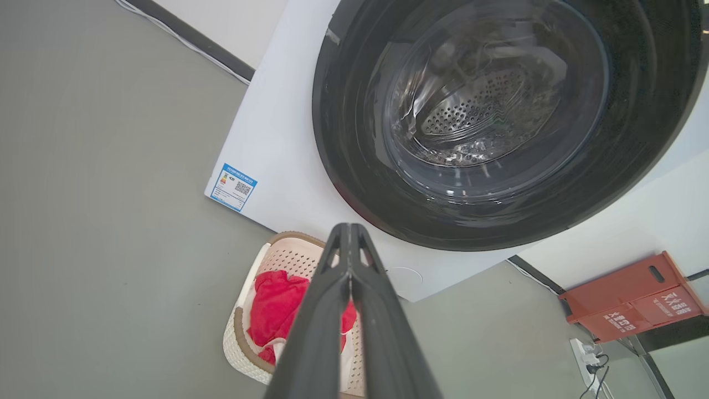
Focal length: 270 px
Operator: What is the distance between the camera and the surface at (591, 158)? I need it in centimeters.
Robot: Maybe 39.9 cm.
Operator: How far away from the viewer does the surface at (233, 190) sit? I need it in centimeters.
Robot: Roughly 56.9 cm.
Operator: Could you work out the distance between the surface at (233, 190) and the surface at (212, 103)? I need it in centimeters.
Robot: Roughly 39.5 cm in a straight line.
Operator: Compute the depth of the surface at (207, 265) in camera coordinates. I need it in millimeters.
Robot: I'd estimate 526 mm.
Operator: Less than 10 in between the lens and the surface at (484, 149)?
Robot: No
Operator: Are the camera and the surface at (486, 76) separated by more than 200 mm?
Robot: Yes
